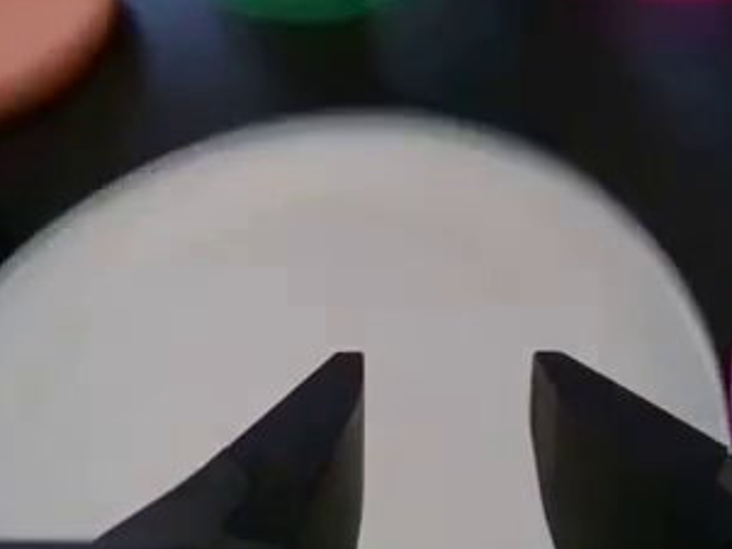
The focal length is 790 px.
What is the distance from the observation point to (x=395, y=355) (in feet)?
0.900

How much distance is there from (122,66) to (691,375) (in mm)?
324

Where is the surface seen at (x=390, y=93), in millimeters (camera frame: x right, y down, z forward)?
(11, -85, 366)

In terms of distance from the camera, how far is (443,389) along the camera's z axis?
0.863 feet

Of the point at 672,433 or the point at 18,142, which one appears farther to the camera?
the point at 18,142

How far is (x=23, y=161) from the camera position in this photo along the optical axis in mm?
386

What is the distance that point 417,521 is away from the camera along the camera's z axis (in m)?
0.237

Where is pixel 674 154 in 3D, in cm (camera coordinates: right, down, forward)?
(12.3, -4.8, 31.0)

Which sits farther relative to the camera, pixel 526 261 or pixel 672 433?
pixel 526 261

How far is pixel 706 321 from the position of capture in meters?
0.263

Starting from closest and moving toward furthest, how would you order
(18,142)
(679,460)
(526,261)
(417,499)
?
(679,460) < (417,499) < (526,261) < (18,142)

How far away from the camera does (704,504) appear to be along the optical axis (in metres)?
0.065

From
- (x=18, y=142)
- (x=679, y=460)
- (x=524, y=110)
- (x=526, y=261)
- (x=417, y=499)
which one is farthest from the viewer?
(x=18, y=142)

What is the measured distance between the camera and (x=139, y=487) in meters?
0.259

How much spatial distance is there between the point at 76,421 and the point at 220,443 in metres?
0.054

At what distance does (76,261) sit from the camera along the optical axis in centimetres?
31.2

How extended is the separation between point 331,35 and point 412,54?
0.160 feet

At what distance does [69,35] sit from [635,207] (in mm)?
315

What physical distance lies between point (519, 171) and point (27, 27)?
317mm

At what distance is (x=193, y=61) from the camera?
411 millimetres

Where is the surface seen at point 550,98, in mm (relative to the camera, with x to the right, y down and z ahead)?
(81, -78, 343)

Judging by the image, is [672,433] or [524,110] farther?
[524,110]

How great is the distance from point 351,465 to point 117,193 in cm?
27.1
